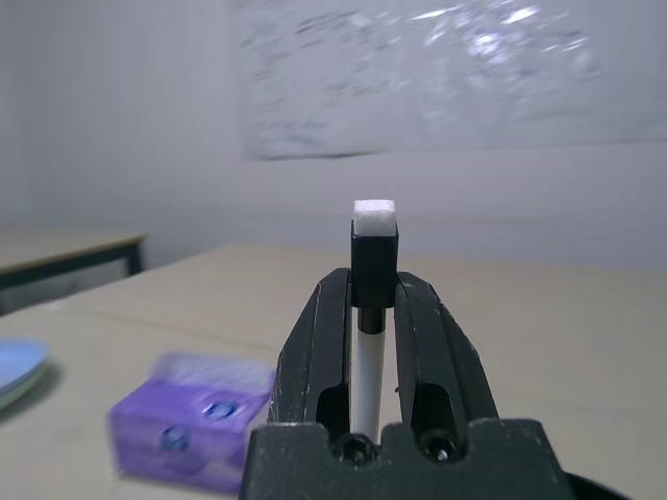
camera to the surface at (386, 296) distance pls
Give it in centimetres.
Depth: 12.4 centimetres.
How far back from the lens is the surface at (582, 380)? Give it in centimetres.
Roughly 49.6 centimetres.
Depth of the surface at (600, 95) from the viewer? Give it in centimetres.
Estimated at 119.9 centimetres.
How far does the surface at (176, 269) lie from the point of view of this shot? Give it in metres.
It's 1.073 metres away.
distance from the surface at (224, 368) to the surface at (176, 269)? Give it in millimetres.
I get 759 millimetres.
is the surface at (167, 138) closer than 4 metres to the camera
yes
